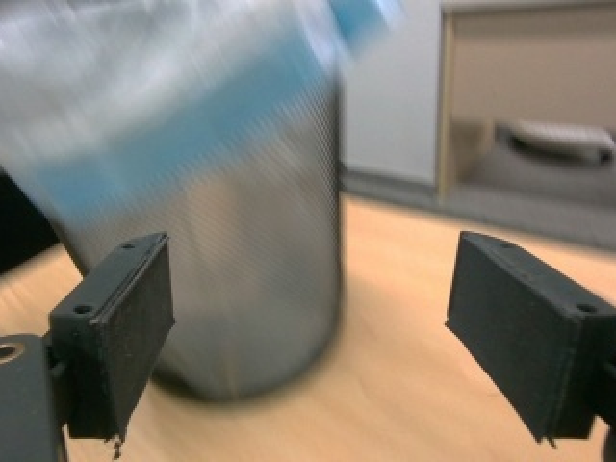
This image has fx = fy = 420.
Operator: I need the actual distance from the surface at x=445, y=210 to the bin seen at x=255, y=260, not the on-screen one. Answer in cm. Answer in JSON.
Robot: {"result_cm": 146.5}
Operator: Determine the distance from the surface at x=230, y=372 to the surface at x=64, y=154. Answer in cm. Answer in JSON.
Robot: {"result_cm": 20.0}
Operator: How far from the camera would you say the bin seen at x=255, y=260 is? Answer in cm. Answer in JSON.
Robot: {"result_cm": 24.7}
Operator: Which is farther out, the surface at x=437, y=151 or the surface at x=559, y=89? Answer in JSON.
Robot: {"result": "surface at x=437, y=151"}
